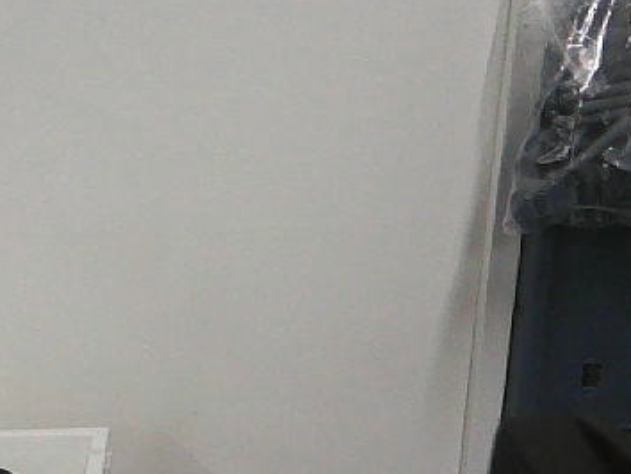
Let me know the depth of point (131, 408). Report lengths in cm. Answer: ~70.8 cm
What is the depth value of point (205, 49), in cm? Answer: ~64.3 cm
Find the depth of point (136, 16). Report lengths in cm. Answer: ~63.1 cm
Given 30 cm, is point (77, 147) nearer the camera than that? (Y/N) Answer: N
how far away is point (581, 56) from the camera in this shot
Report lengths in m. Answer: ~0.611 m
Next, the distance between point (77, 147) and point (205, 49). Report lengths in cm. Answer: ~12.1 cm
